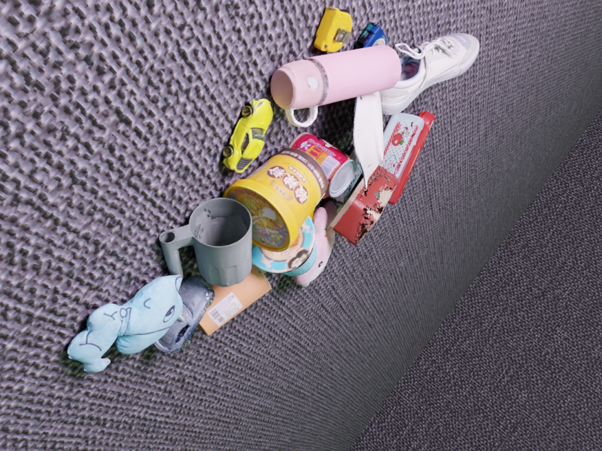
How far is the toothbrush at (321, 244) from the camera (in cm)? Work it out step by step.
Opposite edges: (329, 201), (307, 286)
Physical size across the line of sight ≈ 17.3 cm
Apparent size = √((329 - 307)² + (286 - 201)²) = 88 px
Focal length ≈ 630 px
Depth = focal length · physical size / apparent size = 630 · 17.3 / 88 = 123.9 cm
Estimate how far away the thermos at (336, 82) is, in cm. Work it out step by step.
Opposite edges: (271, 93), (401, 65)
Physical size across the line of sight ≈ 18.4 cm
Apparent size = √((401 - 271)² + (93 - 65)²) = 133 px
Depth = focal length · physical size / apparent size = 630 · 18.4 / 133 = 87.2 cm
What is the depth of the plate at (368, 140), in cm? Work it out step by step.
Opposite edges: (364, 94), (366, 187)
Physical size across the line of sight ≈ 14.5 cm
Apparent size = √((366 - 364)² + (187 - 94)²) = 93 px
Depth = focal length · physical size / apparent size = 630 · 14.5 / 93 = 98.2 cm
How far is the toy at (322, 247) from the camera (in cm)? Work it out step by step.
Opposite edges: (331, 201), (307, 286)
Physical size across the line of sight ≈ 16.3 cm
Apparent size = √((331 - 307)² + (286 - 201)²) = 88 px
Depth = focal length · physical size / apparent size = 630 · 16.3 / 88 = 116.7 cm
